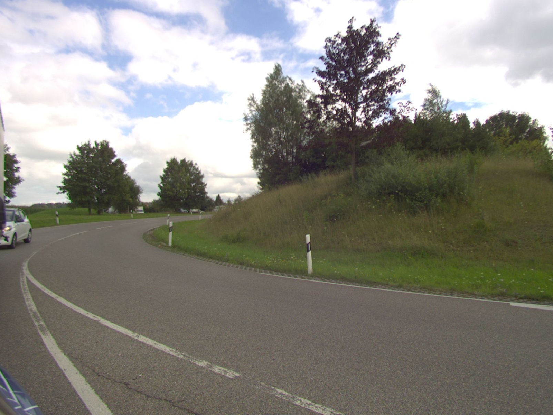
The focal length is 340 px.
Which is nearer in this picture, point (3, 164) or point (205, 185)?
point (3, 164)

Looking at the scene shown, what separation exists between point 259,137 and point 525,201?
58.7ft

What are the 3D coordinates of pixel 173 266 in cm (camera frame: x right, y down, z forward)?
(-303, 167, 1014)

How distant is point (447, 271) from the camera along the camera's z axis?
31.4 ft

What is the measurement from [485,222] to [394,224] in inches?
118

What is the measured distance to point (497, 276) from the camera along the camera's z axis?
8.85 m

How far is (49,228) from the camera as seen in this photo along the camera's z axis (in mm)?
26854

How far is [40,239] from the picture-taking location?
1732cm

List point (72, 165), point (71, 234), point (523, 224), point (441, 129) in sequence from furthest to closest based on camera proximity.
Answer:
point (72, 165)
point (441, 129)
point (71, 234)
point (523, 224)

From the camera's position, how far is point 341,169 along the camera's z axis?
2648cm

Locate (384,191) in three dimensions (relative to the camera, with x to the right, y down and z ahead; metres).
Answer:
(4.72, -0.70, 15.03)

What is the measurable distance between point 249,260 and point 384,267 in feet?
14.3

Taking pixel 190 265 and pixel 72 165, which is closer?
pixel 190 265

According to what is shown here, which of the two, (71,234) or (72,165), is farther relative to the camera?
(72,165)

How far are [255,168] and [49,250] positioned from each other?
17.6 m

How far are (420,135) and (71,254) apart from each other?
22.6 meters

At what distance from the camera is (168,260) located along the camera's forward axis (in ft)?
36.4

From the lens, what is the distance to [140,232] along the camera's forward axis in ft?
79.0

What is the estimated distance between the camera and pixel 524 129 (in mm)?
38371

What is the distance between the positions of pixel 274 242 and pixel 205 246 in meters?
3.08

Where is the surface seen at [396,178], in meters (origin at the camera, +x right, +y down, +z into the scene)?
(5.33, -1.25, 15.32)

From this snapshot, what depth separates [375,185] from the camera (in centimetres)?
1525

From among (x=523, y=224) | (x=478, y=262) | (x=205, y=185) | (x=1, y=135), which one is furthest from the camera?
(x=205, y=185)
